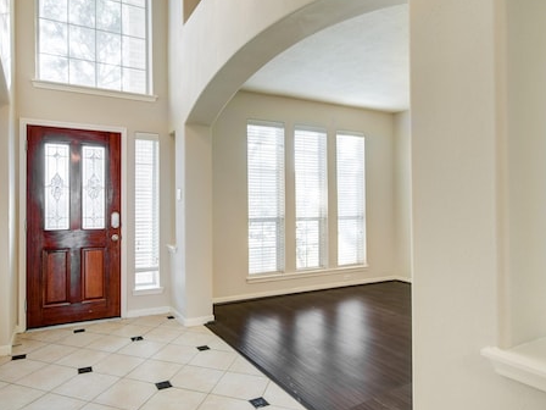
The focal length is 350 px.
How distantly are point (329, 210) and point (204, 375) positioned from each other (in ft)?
12.0

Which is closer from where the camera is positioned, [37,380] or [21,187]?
[37,380]

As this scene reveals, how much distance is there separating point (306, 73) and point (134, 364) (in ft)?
12.1

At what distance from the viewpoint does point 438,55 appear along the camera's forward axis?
1.41m

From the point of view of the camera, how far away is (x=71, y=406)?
2.18 metres

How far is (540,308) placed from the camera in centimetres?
132

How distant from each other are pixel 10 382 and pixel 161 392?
3.90 feet

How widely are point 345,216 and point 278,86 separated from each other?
245 centimetres

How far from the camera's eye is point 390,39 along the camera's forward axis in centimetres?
361

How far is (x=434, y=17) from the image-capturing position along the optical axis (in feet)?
4.67

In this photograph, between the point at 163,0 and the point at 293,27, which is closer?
the point at 293,27

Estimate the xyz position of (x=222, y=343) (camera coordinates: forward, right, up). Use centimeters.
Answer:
(337, -50, -134)

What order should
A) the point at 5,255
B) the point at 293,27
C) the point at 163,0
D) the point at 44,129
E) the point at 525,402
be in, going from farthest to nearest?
the point at 163,0 → the point at 44,129 → the point at 5,255 → the point at 293,27 → the point at 525,402

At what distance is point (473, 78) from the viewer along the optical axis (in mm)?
1309

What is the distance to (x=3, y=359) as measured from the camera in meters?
2.79

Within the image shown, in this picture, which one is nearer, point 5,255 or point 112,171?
point 5,255

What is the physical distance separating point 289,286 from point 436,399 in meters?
4.00

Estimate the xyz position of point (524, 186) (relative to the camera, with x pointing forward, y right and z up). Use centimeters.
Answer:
(129, 82, 6)

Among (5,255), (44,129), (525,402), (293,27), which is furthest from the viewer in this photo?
(44,129)

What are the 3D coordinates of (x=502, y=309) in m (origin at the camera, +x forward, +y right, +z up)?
(1.24, 0.72, -0.33)

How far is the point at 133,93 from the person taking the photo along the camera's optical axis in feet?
13.4

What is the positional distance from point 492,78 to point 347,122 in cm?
495

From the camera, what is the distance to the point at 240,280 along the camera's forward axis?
4.95m
